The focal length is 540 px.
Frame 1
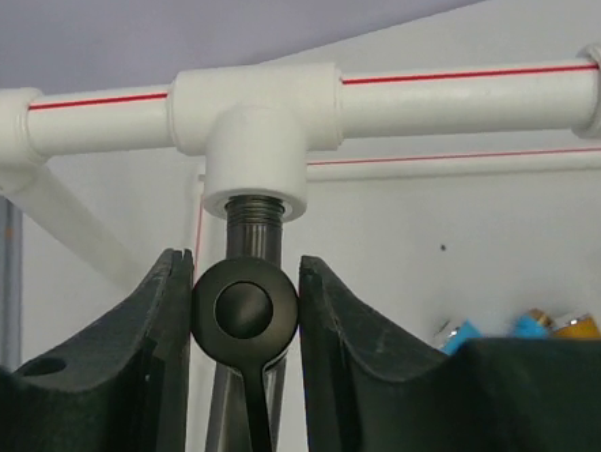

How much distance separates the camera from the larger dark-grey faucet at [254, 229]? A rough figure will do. 177 mm
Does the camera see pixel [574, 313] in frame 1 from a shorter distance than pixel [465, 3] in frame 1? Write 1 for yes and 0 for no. 1
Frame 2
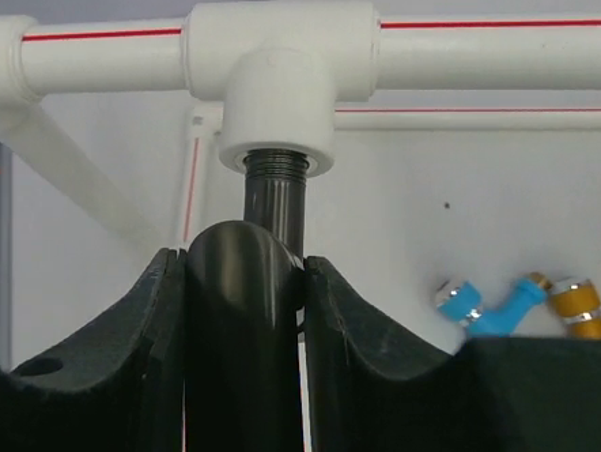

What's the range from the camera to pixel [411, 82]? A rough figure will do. 175 mm
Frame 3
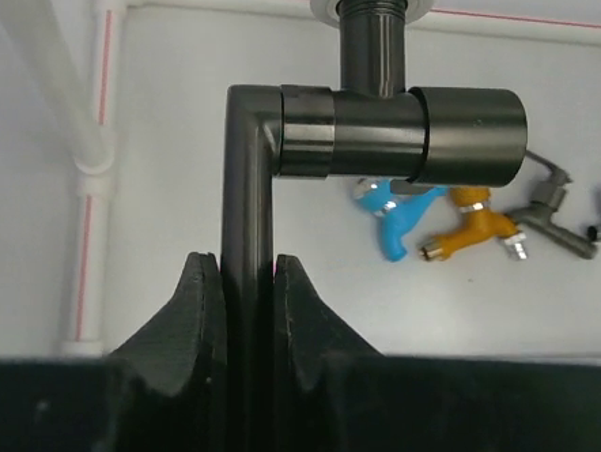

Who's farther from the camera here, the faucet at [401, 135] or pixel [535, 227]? pixel [535, 227]
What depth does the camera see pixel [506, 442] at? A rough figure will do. 33 mm
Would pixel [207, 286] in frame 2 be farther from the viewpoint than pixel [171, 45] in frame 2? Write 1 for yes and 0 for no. 0
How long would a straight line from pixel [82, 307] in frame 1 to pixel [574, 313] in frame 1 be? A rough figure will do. 502 mm
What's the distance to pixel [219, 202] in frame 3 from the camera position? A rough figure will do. 526 mm
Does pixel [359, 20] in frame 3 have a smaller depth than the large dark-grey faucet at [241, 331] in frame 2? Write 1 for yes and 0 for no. 0
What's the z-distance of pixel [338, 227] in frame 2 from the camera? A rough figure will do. 559 mm
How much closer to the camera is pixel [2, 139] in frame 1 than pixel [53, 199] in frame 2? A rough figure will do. 382 mm
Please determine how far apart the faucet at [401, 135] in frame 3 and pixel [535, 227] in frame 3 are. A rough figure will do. 492 mm
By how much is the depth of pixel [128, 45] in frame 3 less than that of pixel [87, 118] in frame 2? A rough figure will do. 93 mm
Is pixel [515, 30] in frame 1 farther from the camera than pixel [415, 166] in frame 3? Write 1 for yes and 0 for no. 1
